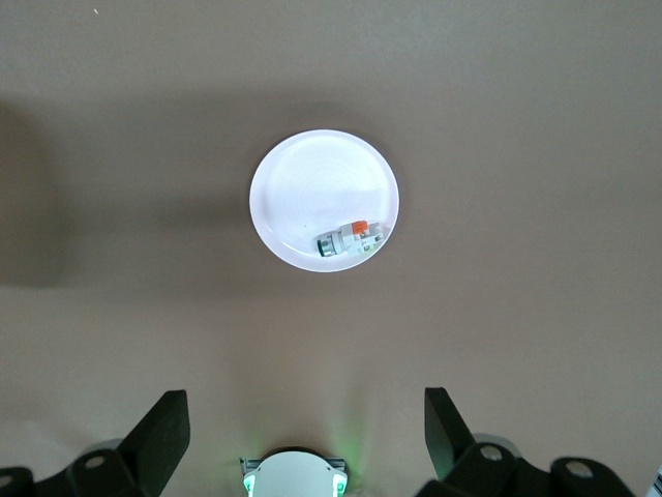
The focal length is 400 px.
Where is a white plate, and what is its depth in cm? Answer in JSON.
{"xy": [323, 180], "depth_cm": 49.8}
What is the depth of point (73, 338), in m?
0.603
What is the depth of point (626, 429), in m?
0.694
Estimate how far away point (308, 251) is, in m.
0.536
